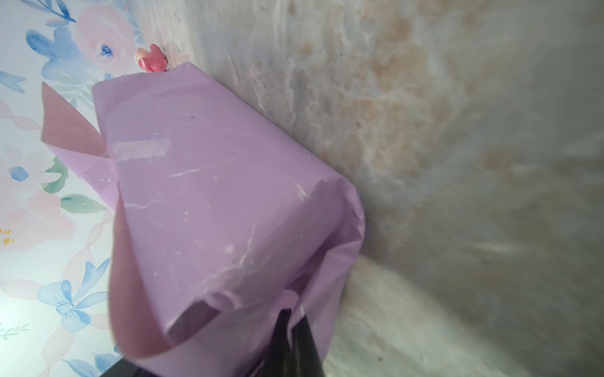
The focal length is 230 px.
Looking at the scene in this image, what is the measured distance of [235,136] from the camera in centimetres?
10.2

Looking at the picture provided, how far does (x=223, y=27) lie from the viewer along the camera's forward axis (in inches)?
6.12

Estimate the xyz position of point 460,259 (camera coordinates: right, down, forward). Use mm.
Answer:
(48, 20, 70)

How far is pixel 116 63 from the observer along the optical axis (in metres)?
0.56

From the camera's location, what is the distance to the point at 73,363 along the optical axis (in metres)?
0.56

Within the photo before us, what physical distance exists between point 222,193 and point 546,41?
0.09 m

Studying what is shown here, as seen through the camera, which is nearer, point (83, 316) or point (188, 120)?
point (188, 120)

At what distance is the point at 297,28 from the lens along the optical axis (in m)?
0.10

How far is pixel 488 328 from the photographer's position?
0.226 feet

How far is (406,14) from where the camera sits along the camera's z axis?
6.3 cm

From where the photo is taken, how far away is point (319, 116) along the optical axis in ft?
0.34

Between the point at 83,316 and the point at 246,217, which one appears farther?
the point at 83,316

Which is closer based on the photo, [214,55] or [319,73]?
[319,73]

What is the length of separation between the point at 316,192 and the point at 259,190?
20 millimetres

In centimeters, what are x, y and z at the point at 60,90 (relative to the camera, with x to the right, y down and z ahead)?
(-56.4, -21.5, 50.7)

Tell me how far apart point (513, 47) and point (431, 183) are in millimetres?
34

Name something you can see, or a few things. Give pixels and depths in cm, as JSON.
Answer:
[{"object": "pink toy", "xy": [151, 59], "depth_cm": 33.9}]

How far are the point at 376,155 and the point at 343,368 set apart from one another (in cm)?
15.0
